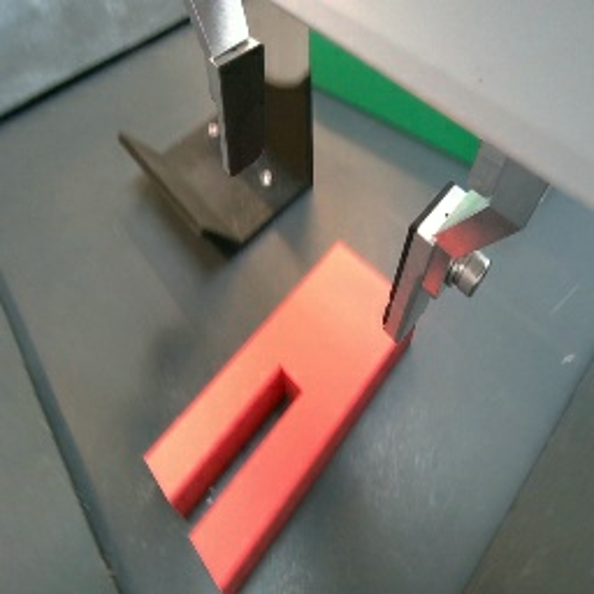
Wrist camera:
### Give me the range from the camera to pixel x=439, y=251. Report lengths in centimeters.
roughly 10.8 cm

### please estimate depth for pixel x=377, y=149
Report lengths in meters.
roughly 0.324 m

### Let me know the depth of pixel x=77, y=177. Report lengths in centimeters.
roughly 33.0 cm

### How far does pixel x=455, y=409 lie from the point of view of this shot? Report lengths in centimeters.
roughly 20.9 cm

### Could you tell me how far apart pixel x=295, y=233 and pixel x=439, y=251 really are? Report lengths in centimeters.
roughly 18.0 cm

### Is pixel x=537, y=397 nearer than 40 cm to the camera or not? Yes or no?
yes

